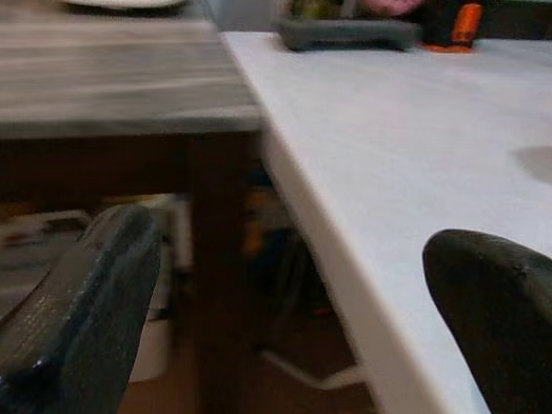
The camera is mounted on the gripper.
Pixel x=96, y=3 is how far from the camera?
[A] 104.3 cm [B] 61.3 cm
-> B
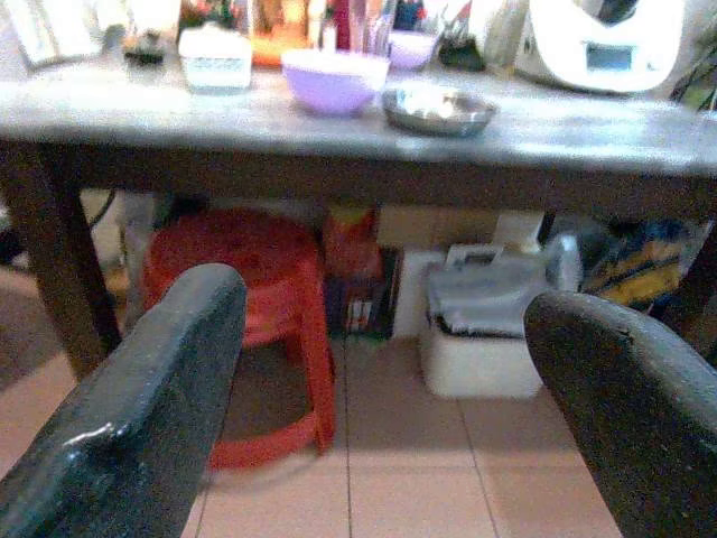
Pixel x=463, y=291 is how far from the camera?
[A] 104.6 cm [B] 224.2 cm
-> A
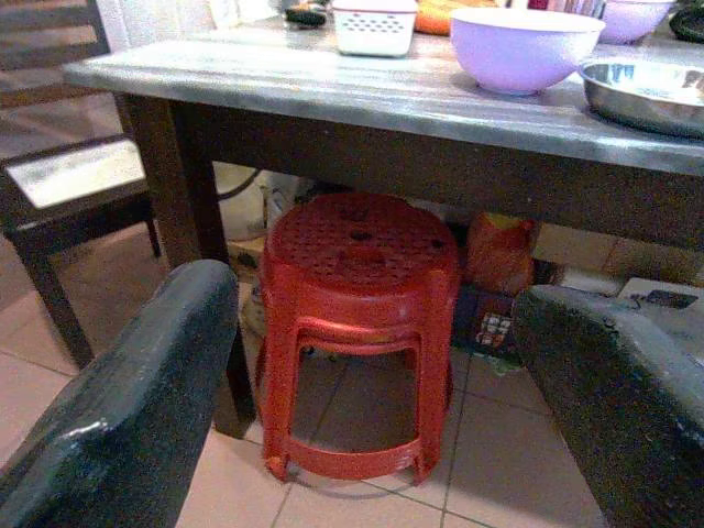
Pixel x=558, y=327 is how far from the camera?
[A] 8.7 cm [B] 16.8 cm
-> A
